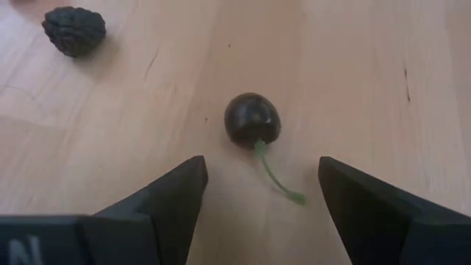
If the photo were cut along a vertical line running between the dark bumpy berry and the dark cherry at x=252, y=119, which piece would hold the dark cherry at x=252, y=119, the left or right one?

Right.

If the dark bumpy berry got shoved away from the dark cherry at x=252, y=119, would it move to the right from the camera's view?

No.

